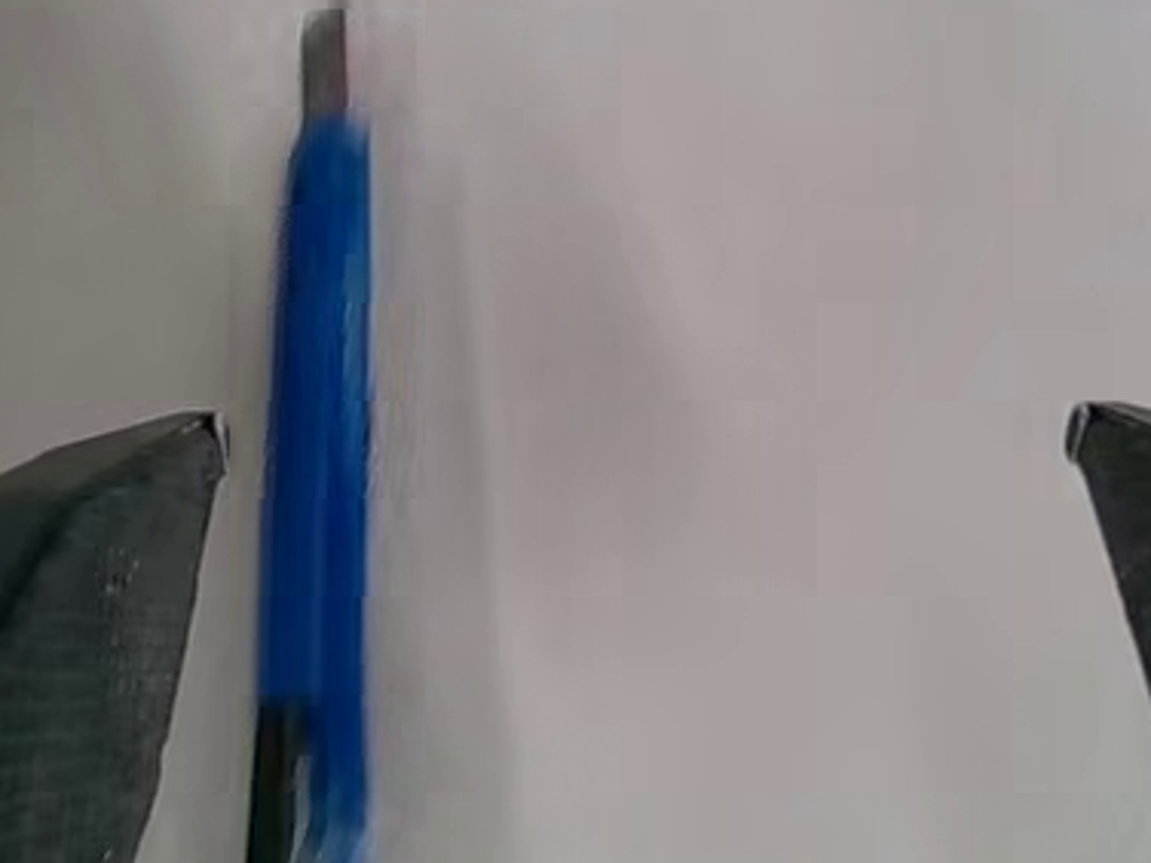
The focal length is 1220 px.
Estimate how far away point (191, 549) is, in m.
0.096
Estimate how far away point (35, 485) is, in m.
0.078
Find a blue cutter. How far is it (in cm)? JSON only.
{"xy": [319, 540], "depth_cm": 16.4}
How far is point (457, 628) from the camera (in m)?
0.164
